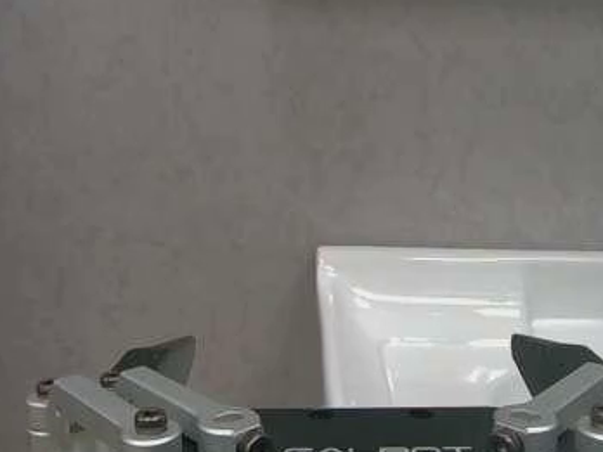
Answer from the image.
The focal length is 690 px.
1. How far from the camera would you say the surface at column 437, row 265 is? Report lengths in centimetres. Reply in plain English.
Measured from the camera, the surface at column 437, row 265 is 67.7 cm away.
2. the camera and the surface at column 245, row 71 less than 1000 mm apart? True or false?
true
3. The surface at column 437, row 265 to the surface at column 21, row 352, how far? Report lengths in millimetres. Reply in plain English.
Taking depth into account, the surface at column 437, row 265 and the surface at column 21, row 352 are 442 mm apart.
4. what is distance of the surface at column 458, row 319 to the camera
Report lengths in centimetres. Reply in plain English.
From where the picture was taken, the surface at column 458, row 319 is about 65.6 cm away.
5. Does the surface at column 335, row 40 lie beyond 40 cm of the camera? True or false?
true
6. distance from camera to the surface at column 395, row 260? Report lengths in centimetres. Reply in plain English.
Relative to the camera, the surface at column 395, row 260 sits at a depth of 67.6 cm.
